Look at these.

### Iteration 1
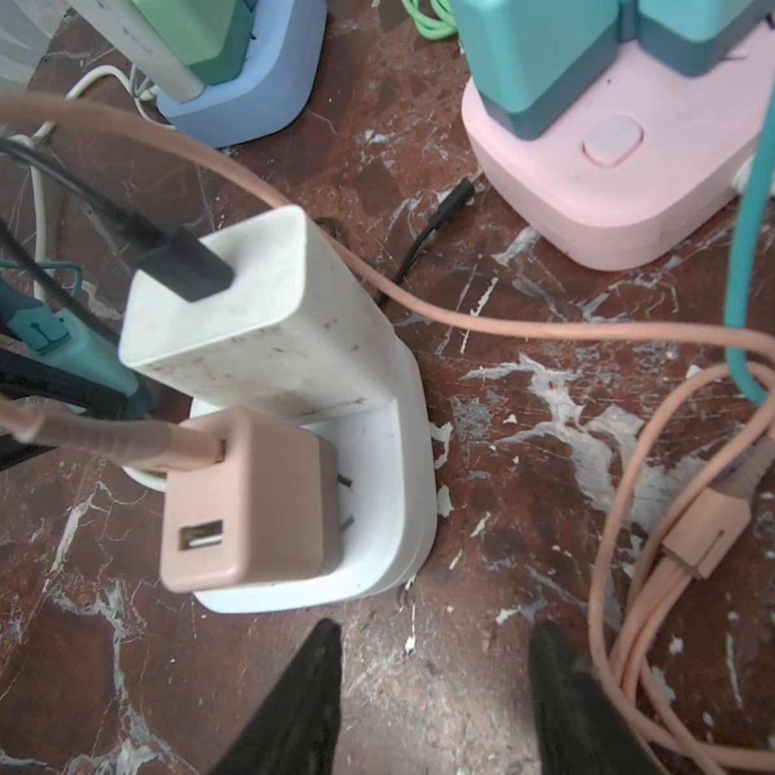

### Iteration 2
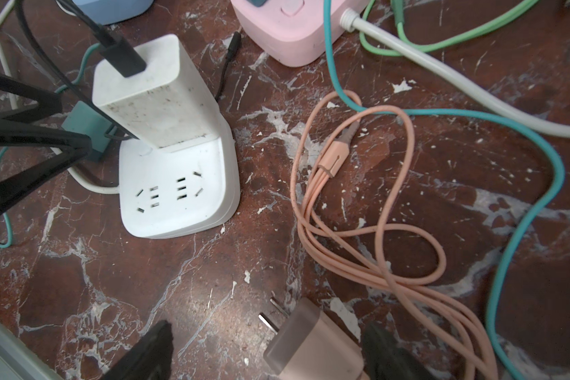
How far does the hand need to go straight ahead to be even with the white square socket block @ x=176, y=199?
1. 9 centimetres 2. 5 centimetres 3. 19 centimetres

1.

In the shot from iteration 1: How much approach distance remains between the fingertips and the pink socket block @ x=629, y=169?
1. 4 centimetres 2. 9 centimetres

2.

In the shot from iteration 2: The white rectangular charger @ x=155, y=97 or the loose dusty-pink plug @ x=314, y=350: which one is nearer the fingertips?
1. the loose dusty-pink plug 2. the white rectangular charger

1.

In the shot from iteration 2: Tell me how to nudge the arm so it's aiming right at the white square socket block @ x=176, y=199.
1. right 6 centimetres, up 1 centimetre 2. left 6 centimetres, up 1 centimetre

2.

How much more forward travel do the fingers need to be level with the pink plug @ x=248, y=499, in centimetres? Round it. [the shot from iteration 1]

2 centimetres.

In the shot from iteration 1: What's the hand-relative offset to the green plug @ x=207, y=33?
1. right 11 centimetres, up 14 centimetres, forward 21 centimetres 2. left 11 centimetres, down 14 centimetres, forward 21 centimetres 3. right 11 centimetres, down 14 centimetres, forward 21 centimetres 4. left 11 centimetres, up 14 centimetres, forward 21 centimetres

4.

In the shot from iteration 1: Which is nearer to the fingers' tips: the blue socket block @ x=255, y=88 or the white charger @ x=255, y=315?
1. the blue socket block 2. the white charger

2.

